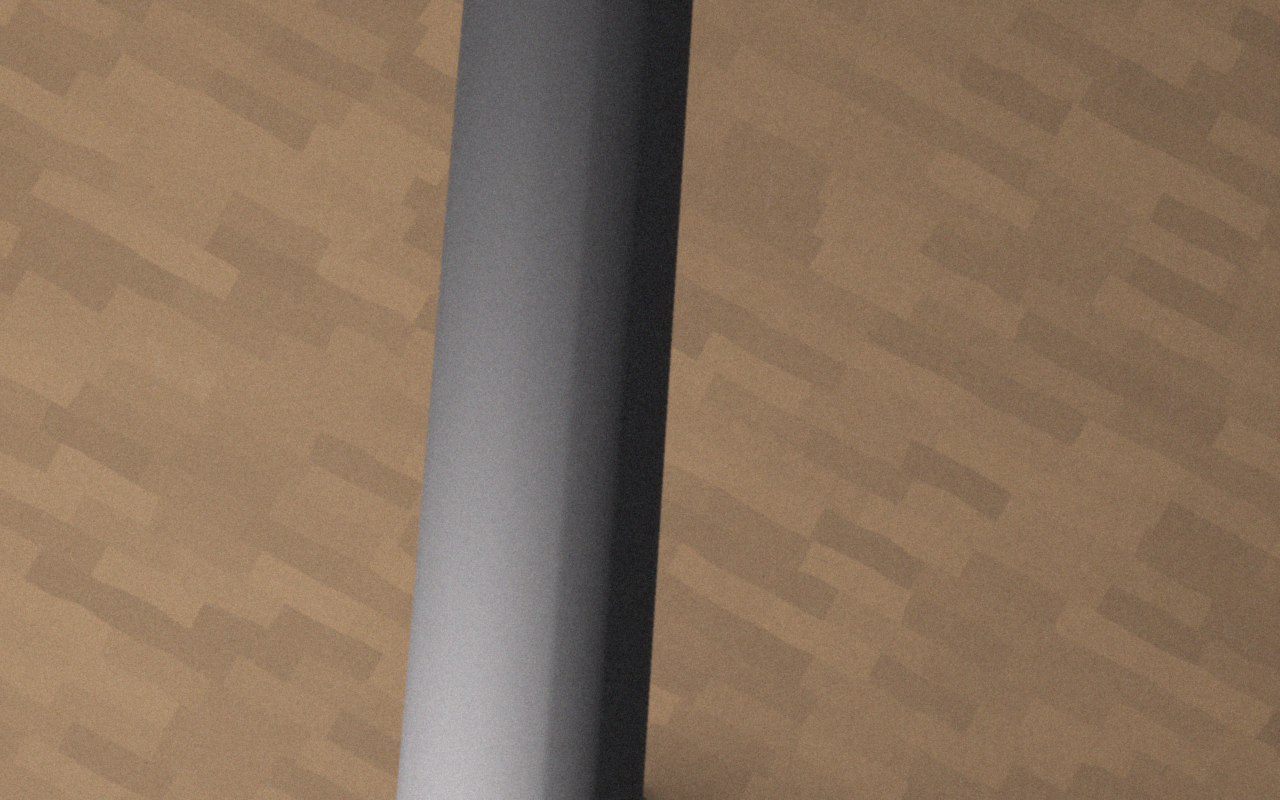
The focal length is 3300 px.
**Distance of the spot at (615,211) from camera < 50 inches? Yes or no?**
yes

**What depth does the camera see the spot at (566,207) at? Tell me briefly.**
Roughly 30.5 inches from the viewpoint.

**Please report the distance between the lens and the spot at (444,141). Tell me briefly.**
52.4 inches.

